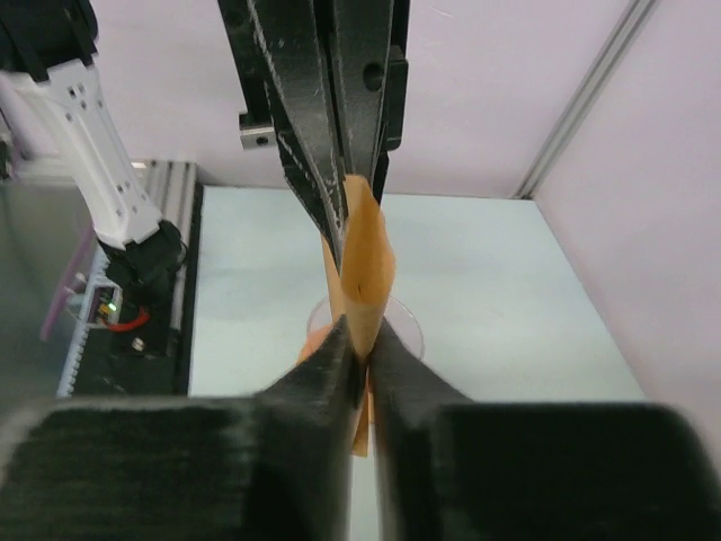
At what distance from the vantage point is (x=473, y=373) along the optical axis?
0.677 metres

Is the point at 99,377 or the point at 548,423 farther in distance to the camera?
the point at 99,377

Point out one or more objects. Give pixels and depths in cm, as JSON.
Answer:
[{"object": "filter", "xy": [363, 265], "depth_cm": 10.8}]

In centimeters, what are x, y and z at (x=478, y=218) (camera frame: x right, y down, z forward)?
(23.5, -11.5, 91.7)

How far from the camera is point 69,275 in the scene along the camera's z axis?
2.104 ft

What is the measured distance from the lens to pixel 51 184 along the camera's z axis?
746mm

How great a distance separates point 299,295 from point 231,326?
11.5cm

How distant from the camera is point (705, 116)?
2.079 ft

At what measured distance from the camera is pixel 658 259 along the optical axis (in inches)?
27.73

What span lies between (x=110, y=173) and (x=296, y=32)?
0.405 metres

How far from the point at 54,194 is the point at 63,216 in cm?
5.8

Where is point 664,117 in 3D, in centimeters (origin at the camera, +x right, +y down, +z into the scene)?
(47.7, -24.8, 69.5)

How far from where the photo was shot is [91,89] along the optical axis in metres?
0.425

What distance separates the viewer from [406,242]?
0.828 m

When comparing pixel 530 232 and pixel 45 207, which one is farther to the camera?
pixel 530 232

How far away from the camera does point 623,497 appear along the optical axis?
1.18 inches

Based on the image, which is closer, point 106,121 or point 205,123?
point 106,121

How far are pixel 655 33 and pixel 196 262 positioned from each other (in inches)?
32.74
